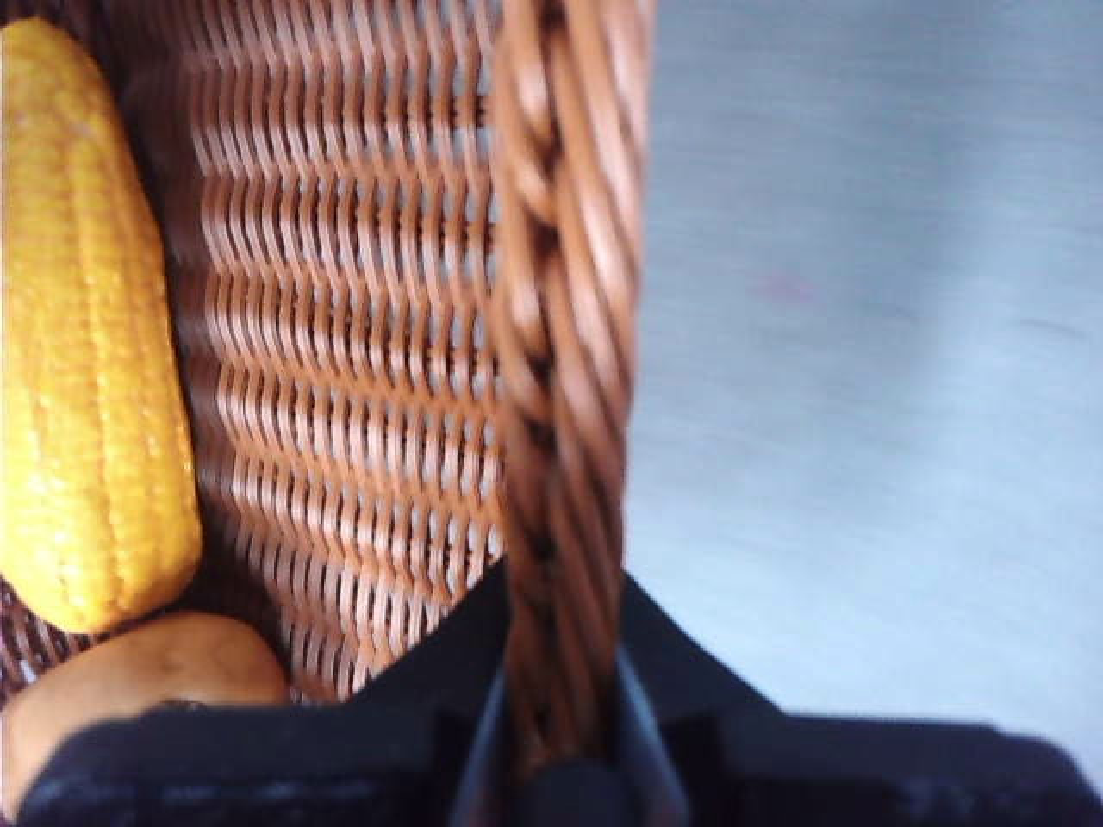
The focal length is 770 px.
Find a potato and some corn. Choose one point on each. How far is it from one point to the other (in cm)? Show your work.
Potato: pixel (130, 688), depth ≈ 17.2 cm
Corn: pixel (87, 326), depth ≈ 17.6 cm
Gap in the image plane ≈ 8.1 cm
Depth gap = 17.6 − 17.2 = 0.4 cm
Straight-line distance = √(gap in the image plane² + depth gap²) = √(8.1² + 0.4²) = 8.1 cm
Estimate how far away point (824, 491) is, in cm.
30.0
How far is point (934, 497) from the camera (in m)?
0.291
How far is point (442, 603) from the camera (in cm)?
17.5
